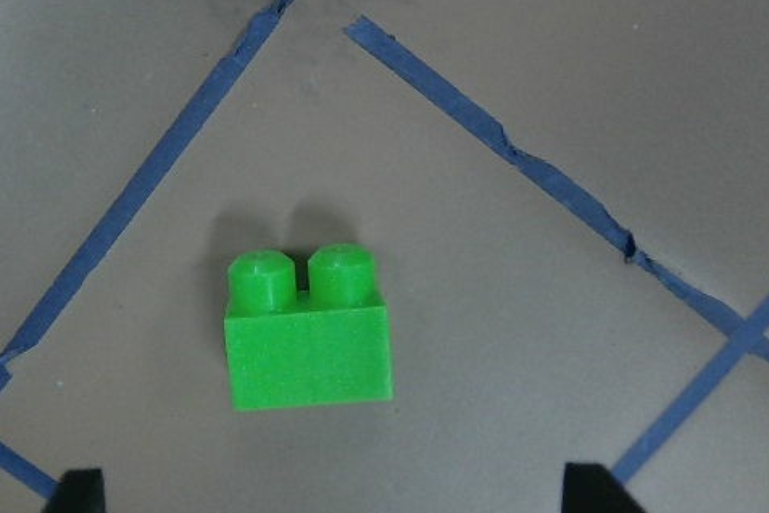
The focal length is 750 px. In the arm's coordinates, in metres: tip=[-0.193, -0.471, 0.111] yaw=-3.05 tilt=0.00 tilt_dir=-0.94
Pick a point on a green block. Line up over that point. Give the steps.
Green block: pixel (303, 333)
Where the gripper would land: (309, 349)
Error right in the image: about -0.002 m
Error up in the image: about 0.005 m
Image right, in the arm's axes = (cos(yaw), sin(yaw)) = (cos(-3.05), sin(-3.05)) = (-0.996, -0.091)
Image up, in the arm's axes = (-sin(yaw), cos(yaw)) = (0.091, -0.996)
Move = error right * image right + error up * image up = -0.002 * (-0.996, -0.091) + 0.005 * (0.091, -0.996) = (0.002, -0.005) m
Goal = tip + move = (-0.193, -0.471) + (0.002, -0.005) = (-0.191, -0.476) m
Distance to move = sqrt(0.002^2 + (-0.005)^2) = 0.005 m
Already lined up (within 0.02 m)? 0.005 < 0.02, so yes
